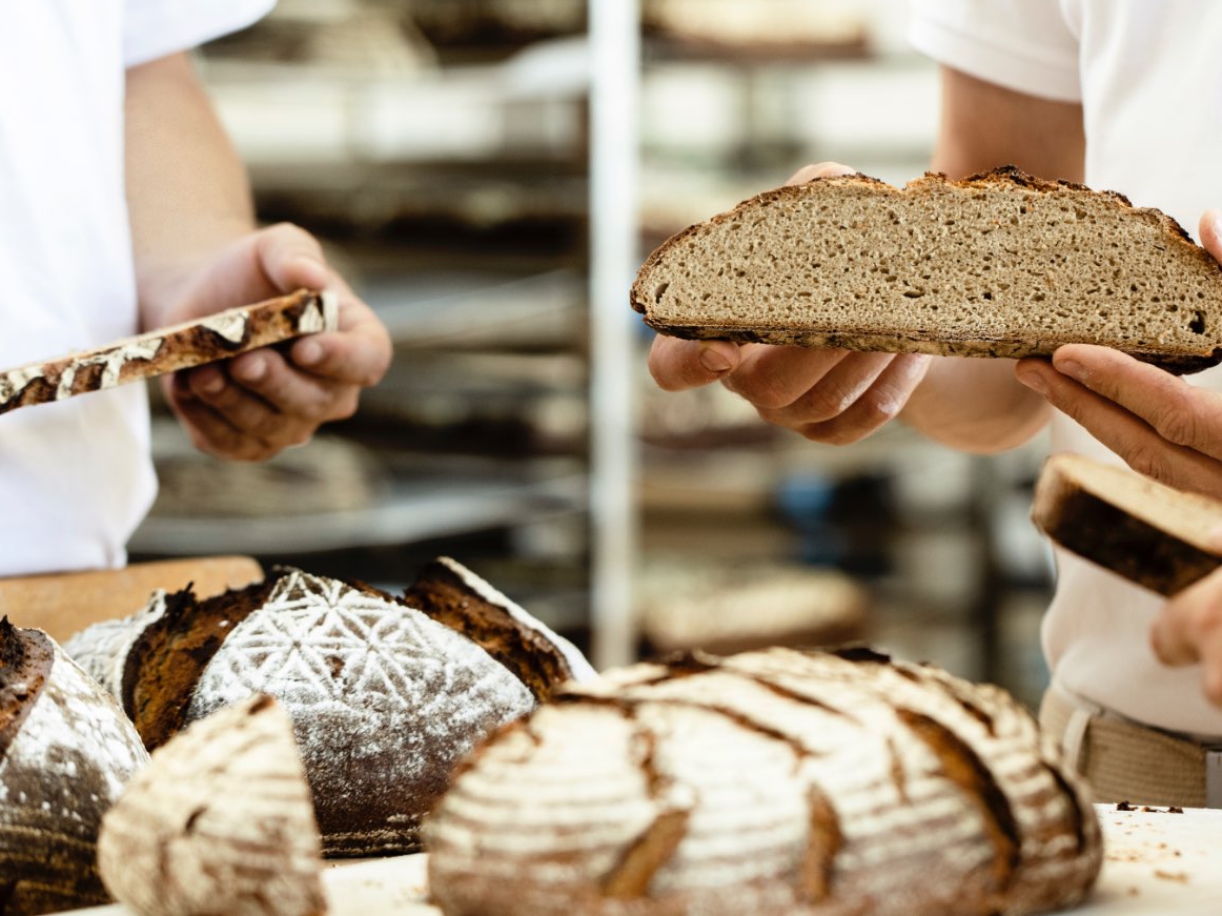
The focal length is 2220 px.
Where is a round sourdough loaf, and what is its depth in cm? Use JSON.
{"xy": [343, 684], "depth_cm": 89.9}
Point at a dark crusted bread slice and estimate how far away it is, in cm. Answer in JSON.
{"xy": [945, 272], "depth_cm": 96.1}
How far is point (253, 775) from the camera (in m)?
0.723
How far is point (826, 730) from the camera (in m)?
0.717
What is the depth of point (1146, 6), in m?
1.072
